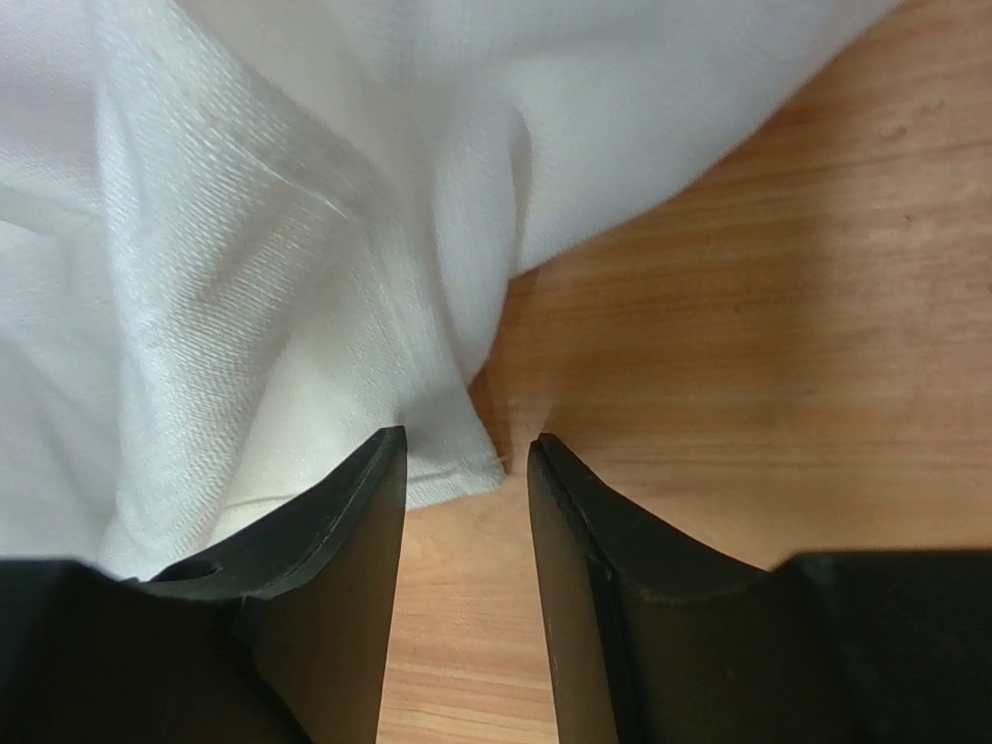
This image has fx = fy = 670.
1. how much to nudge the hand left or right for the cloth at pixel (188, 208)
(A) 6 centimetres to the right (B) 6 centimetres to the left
B
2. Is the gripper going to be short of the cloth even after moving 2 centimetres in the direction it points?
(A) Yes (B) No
A
